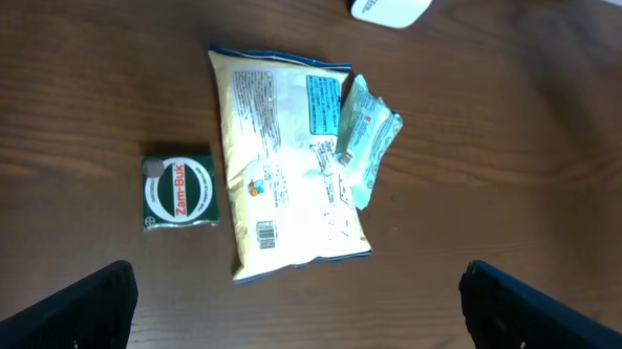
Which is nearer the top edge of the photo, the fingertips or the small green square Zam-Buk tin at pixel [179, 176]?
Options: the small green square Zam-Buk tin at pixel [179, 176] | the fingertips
the small green square Zam-Buk tin at pixel [179, 176]
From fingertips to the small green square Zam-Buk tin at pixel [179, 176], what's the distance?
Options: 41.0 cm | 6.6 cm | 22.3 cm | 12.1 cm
22.3 cm
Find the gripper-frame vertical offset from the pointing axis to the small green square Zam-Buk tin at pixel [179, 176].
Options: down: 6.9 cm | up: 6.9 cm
down: 6.9 cm
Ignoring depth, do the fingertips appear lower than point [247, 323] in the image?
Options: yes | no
no
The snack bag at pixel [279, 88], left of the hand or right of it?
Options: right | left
left
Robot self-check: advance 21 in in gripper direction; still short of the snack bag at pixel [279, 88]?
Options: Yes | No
No
